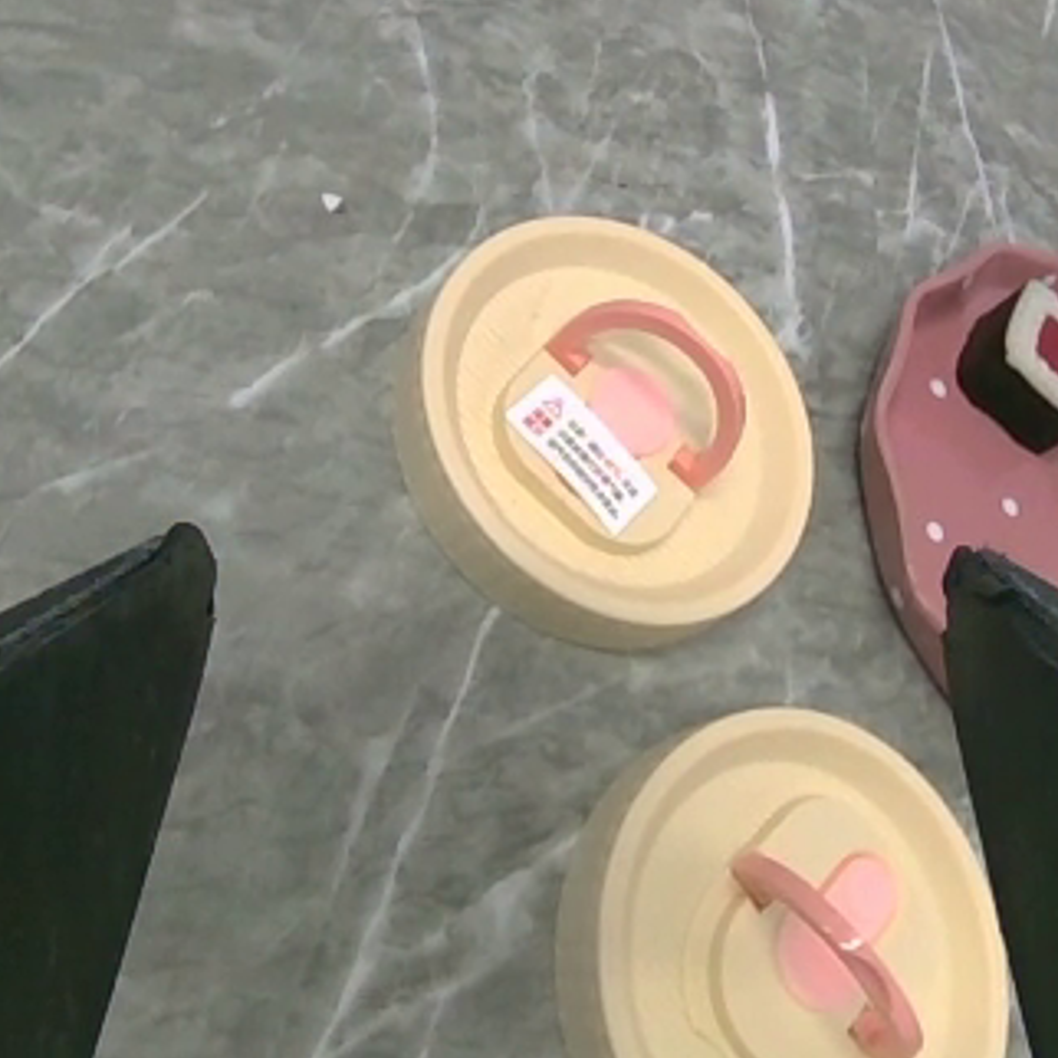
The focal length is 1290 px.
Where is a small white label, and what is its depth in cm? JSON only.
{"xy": [550, 415], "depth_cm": 31.9}
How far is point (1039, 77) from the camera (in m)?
0.535
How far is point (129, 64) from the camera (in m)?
0.324
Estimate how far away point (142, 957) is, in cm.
24.5
